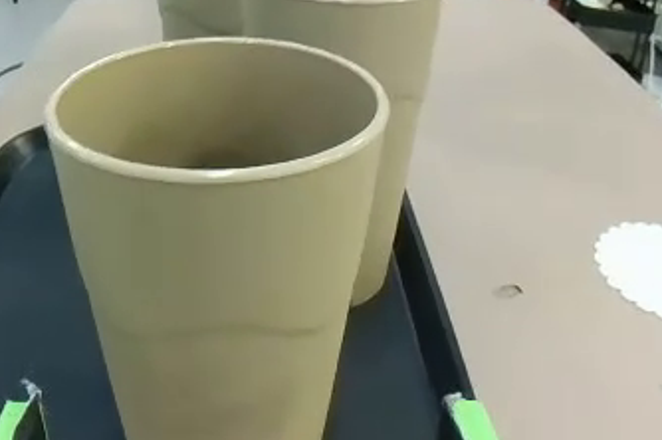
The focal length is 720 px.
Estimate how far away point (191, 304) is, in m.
0.165
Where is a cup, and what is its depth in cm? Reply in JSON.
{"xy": [197, 113], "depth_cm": 22.2}
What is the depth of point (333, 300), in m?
0.181
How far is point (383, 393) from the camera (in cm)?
30.3
